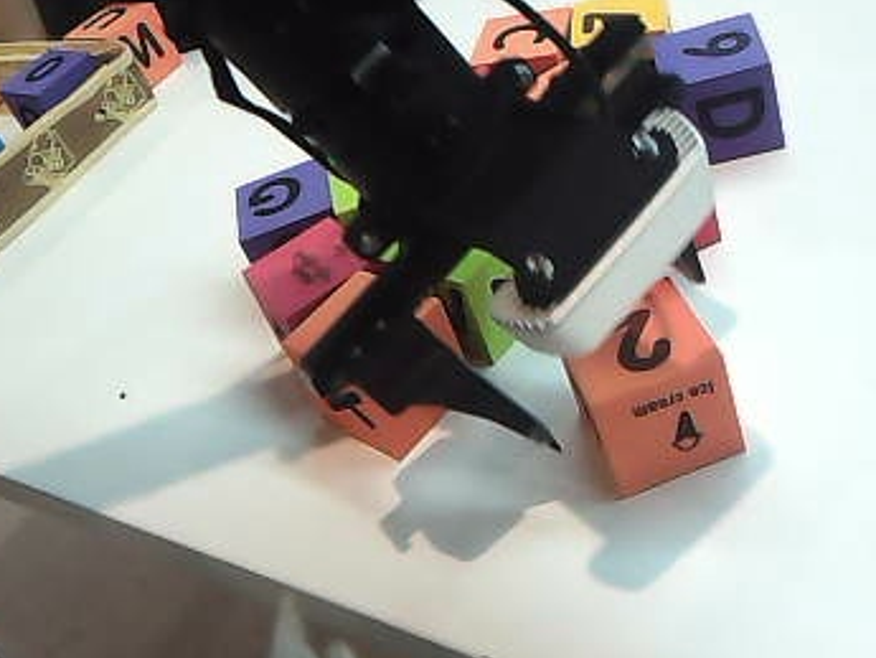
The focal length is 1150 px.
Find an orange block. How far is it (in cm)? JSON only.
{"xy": [656, 395], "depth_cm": 40.5}
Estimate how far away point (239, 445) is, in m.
0.522
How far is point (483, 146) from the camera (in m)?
0.358
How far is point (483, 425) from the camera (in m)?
0.484
